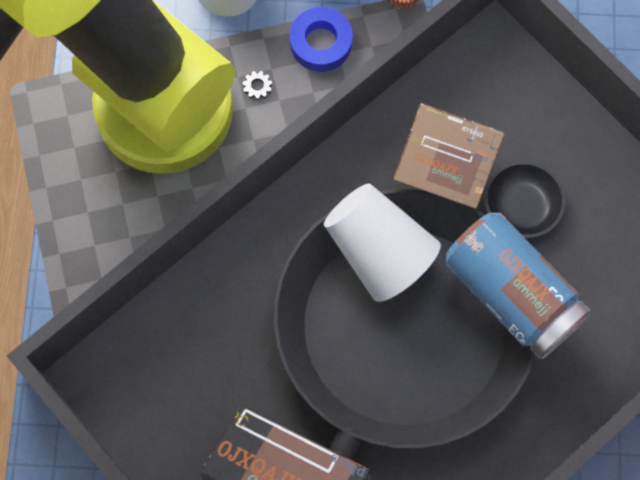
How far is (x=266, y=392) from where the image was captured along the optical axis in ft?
4.13

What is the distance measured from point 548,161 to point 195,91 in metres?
0.35

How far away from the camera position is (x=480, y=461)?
1.24m

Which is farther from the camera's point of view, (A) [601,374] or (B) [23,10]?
(A) [601,374]

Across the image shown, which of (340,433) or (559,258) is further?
(559,258)

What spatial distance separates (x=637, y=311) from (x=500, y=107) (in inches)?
9.36

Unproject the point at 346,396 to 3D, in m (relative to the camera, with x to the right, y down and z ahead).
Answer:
(0.024, 0.143, 1.254)

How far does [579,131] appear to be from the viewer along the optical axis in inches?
52.48

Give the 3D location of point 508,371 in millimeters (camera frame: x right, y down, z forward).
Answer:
(171, 119, 1242)

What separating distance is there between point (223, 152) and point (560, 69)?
34.2 centimetres

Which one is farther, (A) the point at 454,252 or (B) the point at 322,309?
(B) the point at 322,309

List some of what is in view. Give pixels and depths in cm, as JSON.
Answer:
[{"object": "bowl", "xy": [526, 197], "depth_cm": 130.9}]

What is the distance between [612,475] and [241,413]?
34.6 centimetres

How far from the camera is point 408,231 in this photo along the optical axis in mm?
1219

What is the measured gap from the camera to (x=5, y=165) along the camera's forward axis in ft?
6.52

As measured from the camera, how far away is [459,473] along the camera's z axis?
1.24 metres

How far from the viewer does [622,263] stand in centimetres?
129.4

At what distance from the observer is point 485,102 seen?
1342 mm
